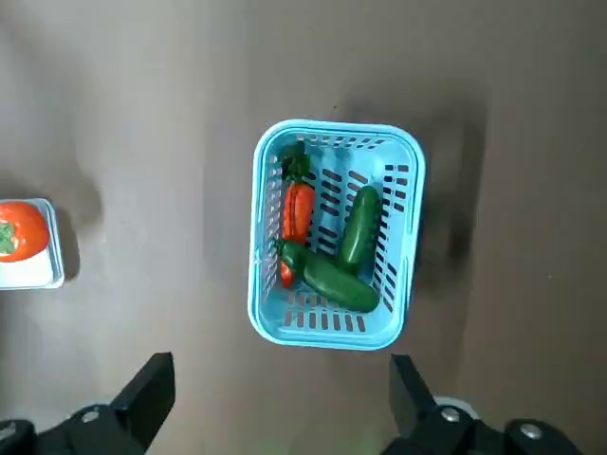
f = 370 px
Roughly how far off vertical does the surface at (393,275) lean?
4°.
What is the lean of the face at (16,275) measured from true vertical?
87°.
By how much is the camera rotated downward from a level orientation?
80°.
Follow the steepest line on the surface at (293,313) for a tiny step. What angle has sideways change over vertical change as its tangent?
4°.
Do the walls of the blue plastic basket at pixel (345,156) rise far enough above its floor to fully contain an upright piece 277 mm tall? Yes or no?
No.
